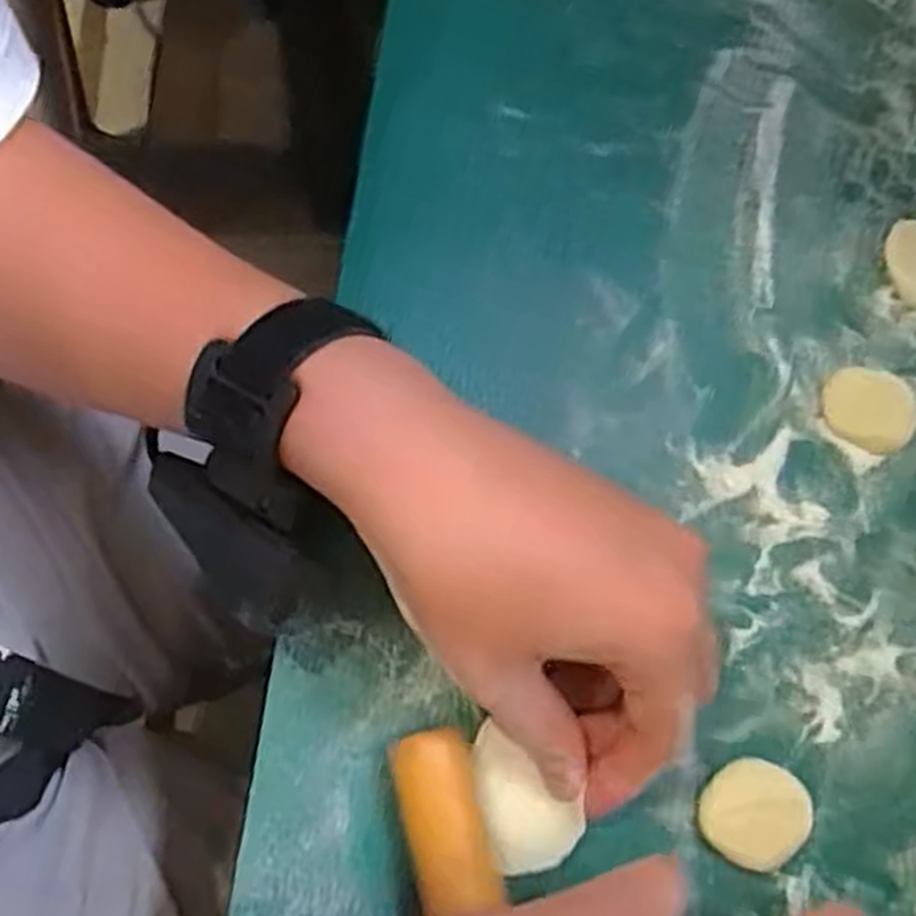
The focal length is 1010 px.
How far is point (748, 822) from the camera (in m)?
0.332
